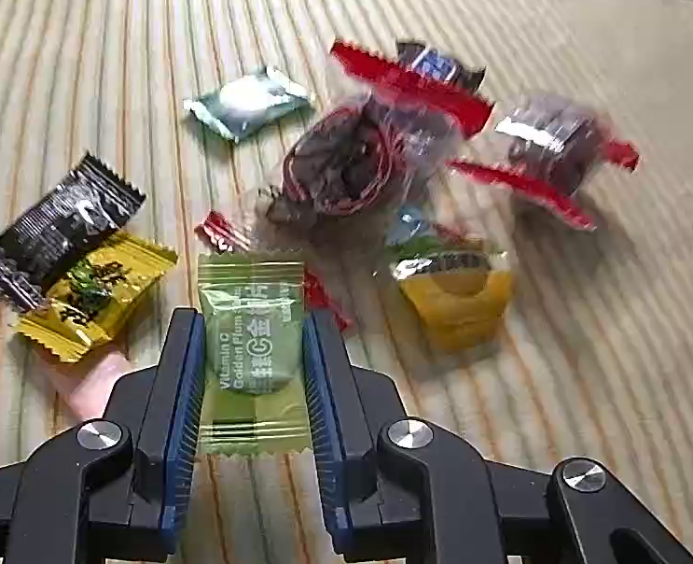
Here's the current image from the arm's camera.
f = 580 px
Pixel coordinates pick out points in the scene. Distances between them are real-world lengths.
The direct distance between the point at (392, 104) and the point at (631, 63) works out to 21 centimeters.
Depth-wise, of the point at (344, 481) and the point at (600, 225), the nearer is the point at (344, 481).
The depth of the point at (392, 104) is 17 centimeters.
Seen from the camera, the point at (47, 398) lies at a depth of 13 centimeters.
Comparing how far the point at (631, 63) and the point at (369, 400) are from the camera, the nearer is the point at (369, 400).
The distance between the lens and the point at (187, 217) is 17 centimeters.
